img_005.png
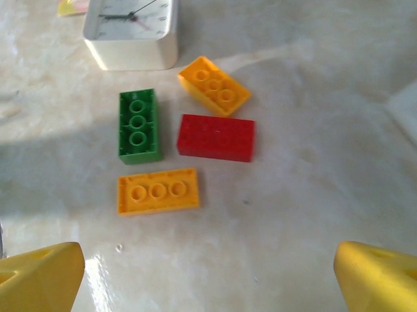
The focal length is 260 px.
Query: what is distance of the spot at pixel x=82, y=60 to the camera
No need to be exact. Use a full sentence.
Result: Relative to the camera, the spot at pixel x=82, y=60 sits at a depth of 11 inches.
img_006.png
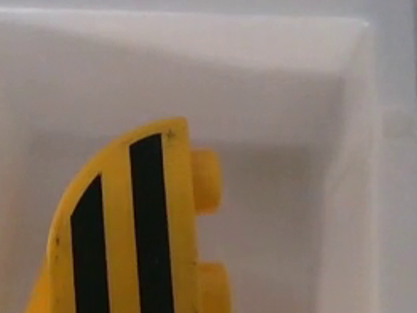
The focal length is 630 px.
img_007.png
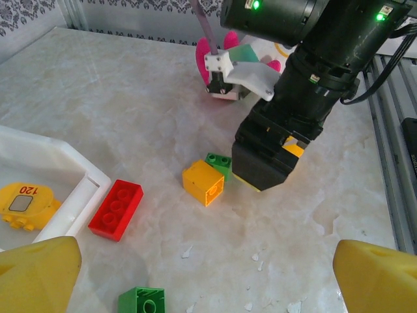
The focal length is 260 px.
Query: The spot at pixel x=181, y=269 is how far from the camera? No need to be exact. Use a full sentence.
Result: The camera's distance to the spot at pixel x=181, y=269 comes out to 10 inches.
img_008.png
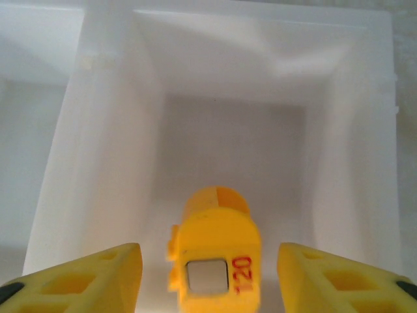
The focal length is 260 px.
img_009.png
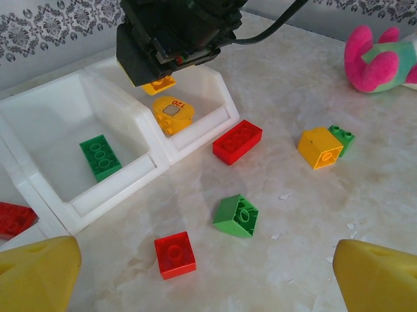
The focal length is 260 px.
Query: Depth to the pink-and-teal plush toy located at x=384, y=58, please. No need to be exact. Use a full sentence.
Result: The pink-and-teal plush toy located at x=384, y=58 lies at roughly 14 inches from the camera.
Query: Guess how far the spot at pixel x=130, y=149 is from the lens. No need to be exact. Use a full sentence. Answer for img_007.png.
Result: The depth of the spot at pixel x=130, y=149 is 14 inches.
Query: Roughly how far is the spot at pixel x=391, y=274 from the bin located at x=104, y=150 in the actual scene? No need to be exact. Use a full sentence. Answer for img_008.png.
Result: Going straight from the spot at pixel x=391, y=274 to the bin located at x=104, y=150 covers 4 inches.
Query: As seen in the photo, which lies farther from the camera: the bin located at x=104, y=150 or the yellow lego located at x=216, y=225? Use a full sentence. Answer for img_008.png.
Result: Of the bin located at x=104, y=150 and the yellow lego located at x=216, y=225, the one with the larger depth is the yellow lego.
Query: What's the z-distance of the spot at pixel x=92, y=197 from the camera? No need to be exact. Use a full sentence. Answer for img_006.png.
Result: The spot at pixel x=92, y=197 is at a depth of 3 inches.
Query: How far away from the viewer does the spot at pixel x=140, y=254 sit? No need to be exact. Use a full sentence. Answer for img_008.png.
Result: The depth at the spot at pixel x=140, y=254 is 4 inches.
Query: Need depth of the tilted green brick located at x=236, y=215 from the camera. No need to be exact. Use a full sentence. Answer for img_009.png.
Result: The camera sees the tilted green brick located at x=236, y=215 at a depth of 10 inches.
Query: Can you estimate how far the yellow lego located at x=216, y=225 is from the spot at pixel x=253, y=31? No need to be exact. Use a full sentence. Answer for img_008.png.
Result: The real-world distance between the spot at pixel x=253, y=31 and the yellow lego located at x=216, y=225 is approximately 4 inches.
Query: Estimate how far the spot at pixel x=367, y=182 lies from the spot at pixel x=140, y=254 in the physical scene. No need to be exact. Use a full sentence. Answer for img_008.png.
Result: The 3D distance between the spot at pixel x=140, y=254 and the spot at pixel x=367, y=182 comes to 4 inches.
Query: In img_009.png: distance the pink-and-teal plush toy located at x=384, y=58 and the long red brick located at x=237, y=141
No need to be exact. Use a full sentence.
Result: The distance separating the pink-and-teal plush toy located at x=384, y=58 and the long red brick located at x=237, y=141 is roughly 10 inches.
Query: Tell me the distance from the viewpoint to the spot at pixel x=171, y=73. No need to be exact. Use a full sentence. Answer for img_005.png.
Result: The distance between the lens and the spot at pixel x=171, y=73 is 10 inches.
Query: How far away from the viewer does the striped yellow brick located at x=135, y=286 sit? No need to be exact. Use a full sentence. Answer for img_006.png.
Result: The estimated depth of the striped yellow brick located at x=135, y=286 from the camera is 3 inches.
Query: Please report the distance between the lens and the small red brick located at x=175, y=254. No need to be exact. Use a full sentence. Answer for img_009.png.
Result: From the lens, the small red brick located at x=175, y=254 is about 9 inches away.
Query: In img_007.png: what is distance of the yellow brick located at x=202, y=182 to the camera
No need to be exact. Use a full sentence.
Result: From where the picture was taken, the yellow brick located at x=202, y=182 is about 11 inches away.
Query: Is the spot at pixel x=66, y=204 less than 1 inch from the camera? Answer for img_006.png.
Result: no
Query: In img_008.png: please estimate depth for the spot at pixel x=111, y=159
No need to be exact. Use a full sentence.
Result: The spot at pixel x=111, y=159 lies at roughly 4 inches from the camera.
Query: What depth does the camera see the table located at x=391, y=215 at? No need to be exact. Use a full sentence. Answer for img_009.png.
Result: The table located at x=391, y=215 lies at roughly 11 inches from the camera.
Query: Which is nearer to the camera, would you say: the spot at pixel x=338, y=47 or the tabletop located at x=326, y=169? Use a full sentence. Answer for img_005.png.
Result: Of the spot at pixel x=338, y=47 and the tabletop located at x=326, y=169, the lower depth value goes to the tabletop located at x=326, y=169.
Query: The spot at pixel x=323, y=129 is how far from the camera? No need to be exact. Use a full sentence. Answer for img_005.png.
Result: The camera's distance to the spot at pixel x=323, y=129 comes out to 9 inches.
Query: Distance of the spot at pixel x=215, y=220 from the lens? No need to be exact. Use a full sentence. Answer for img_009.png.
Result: The z-distance from the camera to the spot at pixel x=215, y=220 is 10 inches.
